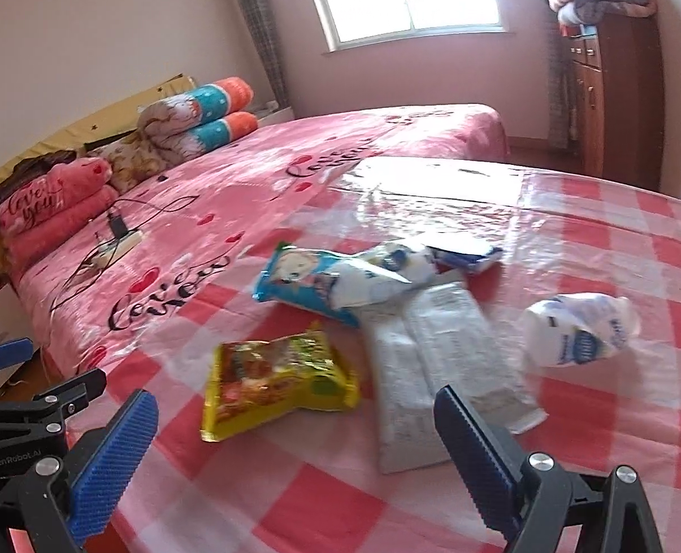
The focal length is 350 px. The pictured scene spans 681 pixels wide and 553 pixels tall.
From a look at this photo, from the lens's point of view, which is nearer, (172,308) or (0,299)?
(172,308)

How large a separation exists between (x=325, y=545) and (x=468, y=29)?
2.769 meters

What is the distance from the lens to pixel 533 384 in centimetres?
18.9

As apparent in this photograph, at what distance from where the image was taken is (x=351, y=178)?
1.686 ft

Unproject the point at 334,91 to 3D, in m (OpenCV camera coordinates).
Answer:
(-0.010, -1.578, 2.668)

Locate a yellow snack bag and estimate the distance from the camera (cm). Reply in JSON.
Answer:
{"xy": [280, 384], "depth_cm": 20.5}

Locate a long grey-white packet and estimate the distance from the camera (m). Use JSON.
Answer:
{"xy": [432, 373], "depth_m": 0.193}

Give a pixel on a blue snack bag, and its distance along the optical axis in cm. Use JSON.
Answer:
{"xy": [308, 282], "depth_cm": 28.2}

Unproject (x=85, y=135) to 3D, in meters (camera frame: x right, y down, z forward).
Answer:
(-1.582, -0.939, 1.635)

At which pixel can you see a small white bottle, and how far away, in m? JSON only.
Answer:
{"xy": [579, 333], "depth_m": 0.176}

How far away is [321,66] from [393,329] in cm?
299.2

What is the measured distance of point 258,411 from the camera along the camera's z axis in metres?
0.199

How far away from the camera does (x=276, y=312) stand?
30.3cm

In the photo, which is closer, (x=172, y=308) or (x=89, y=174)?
(x=172, y=308)

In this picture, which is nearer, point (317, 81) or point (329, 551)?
point (329, 551)

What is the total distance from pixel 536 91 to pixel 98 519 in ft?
8.947

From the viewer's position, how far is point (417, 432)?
0.171 meters

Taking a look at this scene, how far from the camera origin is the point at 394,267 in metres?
0.267

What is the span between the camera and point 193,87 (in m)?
2.241

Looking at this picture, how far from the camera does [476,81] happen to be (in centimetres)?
210.5

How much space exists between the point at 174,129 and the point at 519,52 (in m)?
2.316
